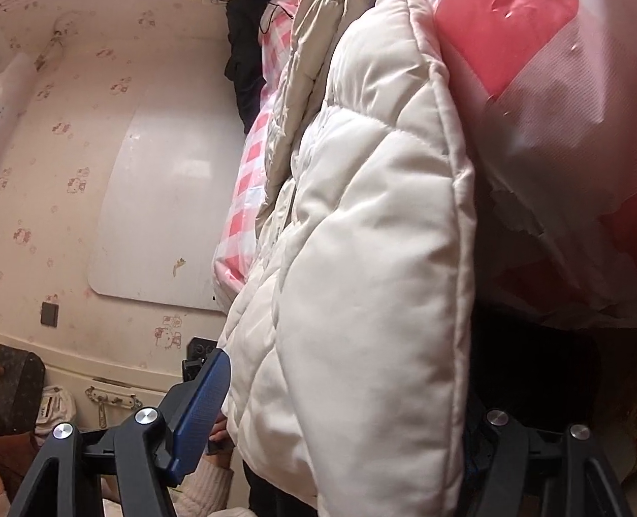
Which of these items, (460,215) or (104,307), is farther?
(104,307)

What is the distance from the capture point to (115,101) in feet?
3.683

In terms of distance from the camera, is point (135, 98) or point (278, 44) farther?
point (135, 98)

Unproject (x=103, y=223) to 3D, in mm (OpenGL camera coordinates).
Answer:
(-864, 149, -1039)

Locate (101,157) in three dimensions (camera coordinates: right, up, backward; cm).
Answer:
(-94.2, 45.5, -107.5)

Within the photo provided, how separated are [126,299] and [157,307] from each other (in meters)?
0.131

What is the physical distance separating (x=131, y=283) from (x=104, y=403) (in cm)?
49.3

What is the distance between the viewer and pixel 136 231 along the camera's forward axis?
1074mm

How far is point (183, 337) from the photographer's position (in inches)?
42.33

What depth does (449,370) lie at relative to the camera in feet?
0.238

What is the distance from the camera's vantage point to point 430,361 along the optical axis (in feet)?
0.241

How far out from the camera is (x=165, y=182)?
1134 mm

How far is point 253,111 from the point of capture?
1.059 metres

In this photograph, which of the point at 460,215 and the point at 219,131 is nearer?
the point at 460,215

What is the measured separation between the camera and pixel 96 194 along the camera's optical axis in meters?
1.048

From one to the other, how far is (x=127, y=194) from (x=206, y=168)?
1.149ft

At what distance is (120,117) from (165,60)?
0.398 m

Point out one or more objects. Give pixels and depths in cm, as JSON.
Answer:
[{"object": "white rounded board", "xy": [168, 207], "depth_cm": 112.4}]
